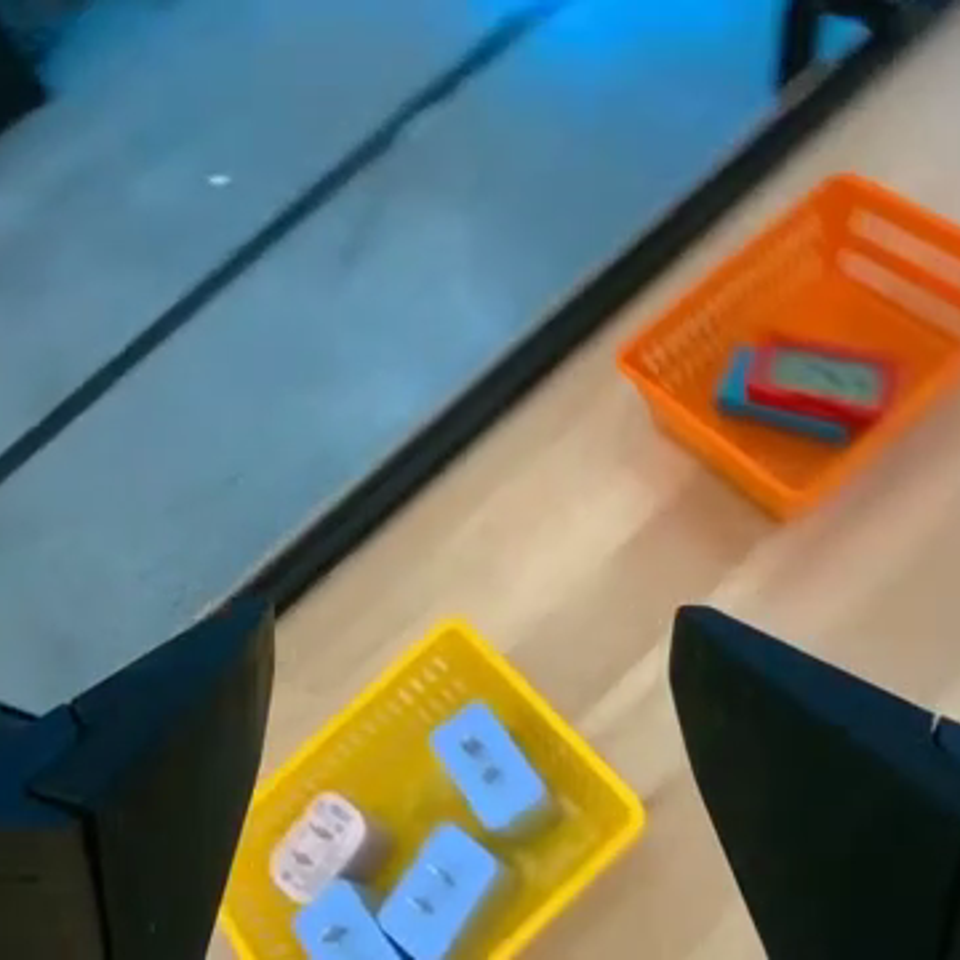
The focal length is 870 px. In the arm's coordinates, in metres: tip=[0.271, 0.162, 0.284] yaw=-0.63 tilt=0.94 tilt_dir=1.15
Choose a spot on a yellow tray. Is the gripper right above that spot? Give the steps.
Yellow tray: pixel (366, 758)
Spot straight below the gripper: (610, 911)
Offset right in the picture ≈ -0.096 m
Offset up in the picture ≈ 0.061 m
Picture right, in the arm's axes = (cos(yaw), sin(yaw)) = (cos(-0.63), sin(-0.63)) = (0.808, -0.589)
Picture up, in the arm's axes = (-sin(yaw), cos(yaw)) = (0.589, 0.808)
Move = offset right × picture right + offset up × picture up = -0.096 × (0.808, -0.589) + 0.061 × (0.589, 0.808) = (-0.042, 0.106) m
Goal = tip + move = (0.271, 0.162) + (-0.042, 0.106) = (0.229, 0.268) m
Distance to move = √((-0.042)² + 0.106²) = 0.114 m
Lined up (within 0.02 m)? 0.114 ≥ 0.02, so no
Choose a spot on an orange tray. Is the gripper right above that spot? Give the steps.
Orange tray: pixel (865, 276)
Spot straight below the gripper: (610, 911)
Offset right in the picture ≈ 0.167 m
Offset up in the picture ≈ 0.282 m
Picture right, in the arm's axes = (cos(yaw), sin(yaw)) = (cos(-0.63), sin(-0.63)) = (0.808, -0.589)
Picture up, in the arm's axes = (-sin(yaw), cos(yaw)) = (0.589, 0.808)
Move = offset right × picture right + offset up × picture up = 0.167 × (0.808, -0.589) + 0.282 × (0.589, 0.808) = (0.301, 0.129) m
Goal = tip + move = (0.271, 0.162) + (0.301, 0.129) = (0.572, 0.291) m
Distance to move = √(0.301² + 0.129²) = 0.327 m
Lined up (within 0.02 m)? 0.327 ≥ 0.02, so no
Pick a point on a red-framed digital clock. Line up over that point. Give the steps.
Red-framed digital clock: pixel (828, 382)
Spot straight below the gripper: (610, 911)
Offset right in the picture ≈ 0.129 m
Offset up in the picture ≈ 0.212 m
Picture right, in the arm's axes = (cos(yaw), sin(yaw)) = (cos(-0.63), sin(-0.63)) = (0.808, -0.589)
Picture up, in the arm's axes = (-sin(yaw), cos(yaw)) = (0.589, 0.808)
Move = offset right × picture right + offset up × picture up = 0.129 × (0.808, -0.589) + 0.212 × (0.589, 0.808) = (0.229, 0.095) m
Goal = tip + move = (0.271, 0.162) + (0.229, 0.095) = (0.500, 0.257) m
Distance to move = √(0.229² + 0.095²) = 0.248 m
Lined up before the move (within 0.02 m)? 0.248 ≥ 0.02, so no
